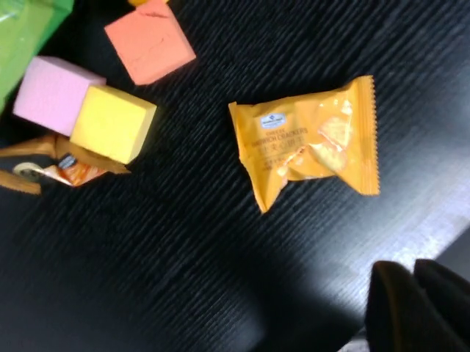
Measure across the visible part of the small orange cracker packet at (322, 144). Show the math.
True size ≈ 8.1 cm
Edges: (241, 161), (375, 134)
Apparent size = sqrt((375 - 241)^2 + (161 - 134)^2) = 137 px
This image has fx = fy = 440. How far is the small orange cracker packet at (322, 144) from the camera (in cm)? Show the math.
Depth = focal length * true size / apparent size = 440 * 8.1 / 137 = 26.0 cm
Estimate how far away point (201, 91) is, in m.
0.28
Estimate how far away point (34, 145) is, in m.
0.27
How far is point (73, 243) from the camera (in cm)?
30.8
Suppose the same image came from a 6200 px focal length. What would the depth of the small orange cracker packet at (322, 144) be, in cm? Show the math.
Depth = focal length * true size / apparent size = 6200 * 8.1 / 137 = 366.6 cm
